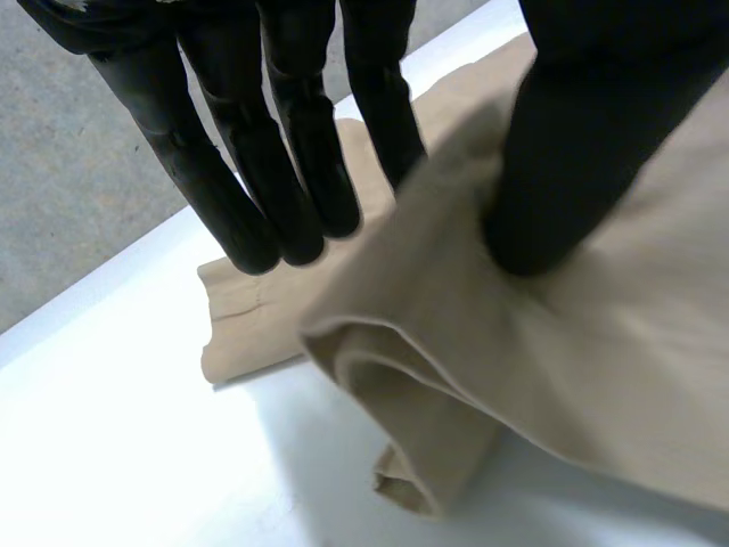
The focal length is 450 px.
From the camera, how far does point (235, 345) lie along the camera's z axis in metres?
0.249

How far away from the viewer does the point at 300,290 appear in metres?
0.256

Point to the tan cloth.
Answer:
(592,366)

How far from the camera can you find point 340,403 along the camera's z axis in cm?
20.2

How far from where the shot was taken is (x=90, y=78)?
54.1cm
